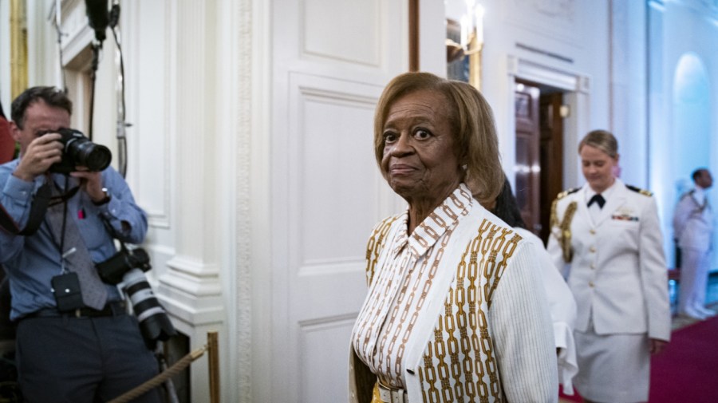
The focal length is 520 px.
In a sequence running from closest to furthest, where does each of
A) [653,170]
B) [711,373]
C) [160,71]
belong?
[160,71]
[711,373]
[653,170]

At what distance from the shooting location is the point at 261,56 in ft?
6.55

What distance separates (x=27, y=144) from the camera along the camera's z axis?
5.63ft

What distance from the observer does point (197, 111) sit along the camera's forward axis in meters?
2.14

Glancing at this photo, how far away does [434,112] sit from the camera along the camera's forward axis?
3.35ft

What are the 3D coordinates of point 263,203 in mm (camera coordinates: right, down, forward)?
(-363, 9, 1993)

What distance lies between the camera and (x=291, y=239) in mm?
2057

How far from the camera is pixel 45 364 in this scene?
1.62 metres

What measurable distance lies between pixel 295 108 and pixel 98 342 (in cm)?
108

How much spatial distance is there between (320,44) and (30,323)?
1.44 m

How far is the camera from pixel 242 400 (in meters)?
2.01

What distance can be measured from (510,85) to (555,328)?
3.10 m

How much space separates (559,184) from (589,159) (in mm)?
2943

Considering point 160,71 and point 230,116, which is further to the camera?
point 160,71

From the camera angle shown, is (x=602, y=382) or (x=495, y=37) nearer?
(x=602, y=382)

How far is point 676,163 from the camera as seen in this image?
6.60 meters

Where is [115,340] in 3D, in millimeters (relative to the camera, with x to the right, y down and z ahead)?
(-797, 454, 1713)

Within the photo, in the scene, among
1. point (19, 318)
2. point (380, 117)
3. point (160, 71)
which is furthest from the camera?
point (160, 71)

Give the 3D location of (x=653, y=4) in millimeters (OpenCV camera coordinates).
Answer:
(3299, -2205, 5863)

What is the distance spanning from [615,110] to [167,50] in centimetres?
462

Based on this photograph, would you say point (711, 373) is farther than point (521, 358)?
Yes

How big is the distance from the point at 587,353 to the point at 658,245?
1.76ft

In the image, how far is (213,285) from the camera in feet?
6.87
